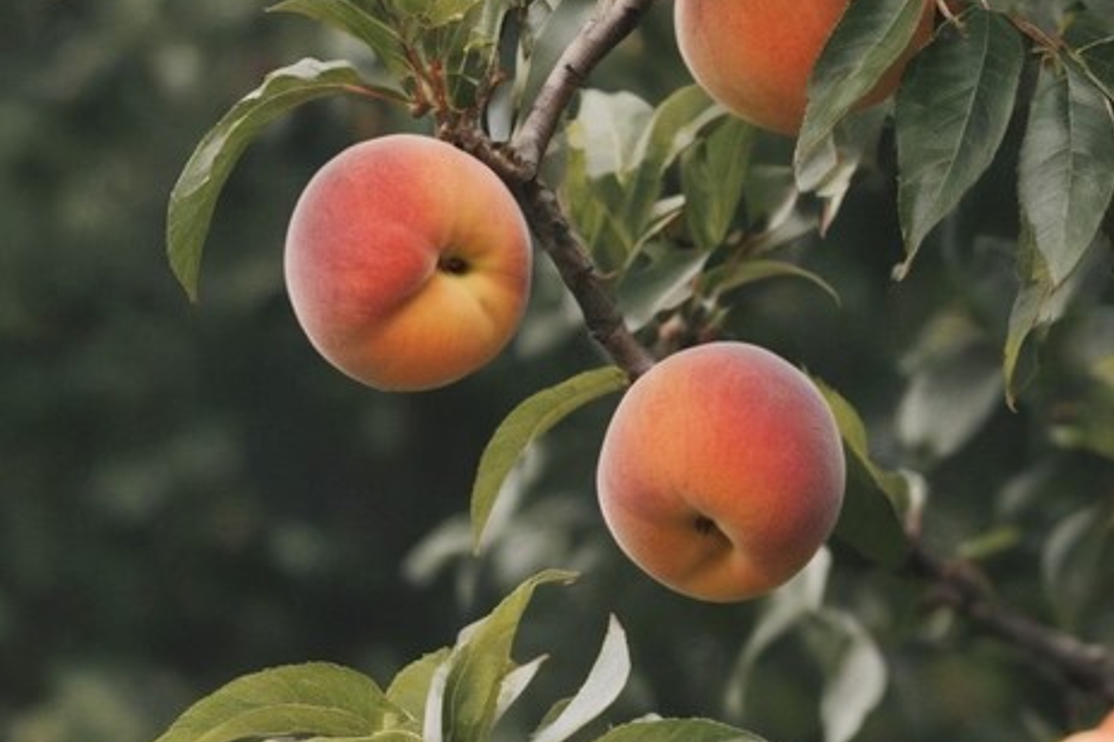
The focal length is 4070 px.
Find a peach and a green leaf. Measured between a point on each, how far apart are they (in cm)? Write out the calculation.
Peach: at (781, 18), depth ≈ 110.5 cm
Green leaf: at (954, 118), depth ≈ 107.0 cm
Difference in the image plane ≈ 5.5 cm
Depth difference = 110.5 - 107.0 = 3.5 cm
Distance = sqrt(difference in the image plane^2 + depth difference^2) = sqrt(5.5^2 + 3.5^2) = 6.5 cm
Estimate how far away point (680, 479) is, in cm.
112.1
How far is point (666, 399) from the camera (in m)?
1.128
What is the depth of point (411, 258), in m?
1.104
